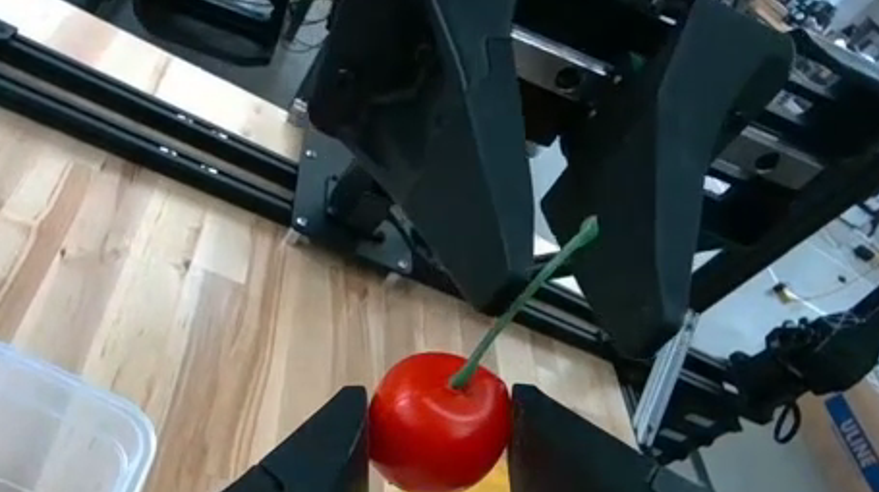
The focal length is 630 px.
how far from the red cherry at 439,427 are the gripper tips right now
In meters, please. 0.014 meters
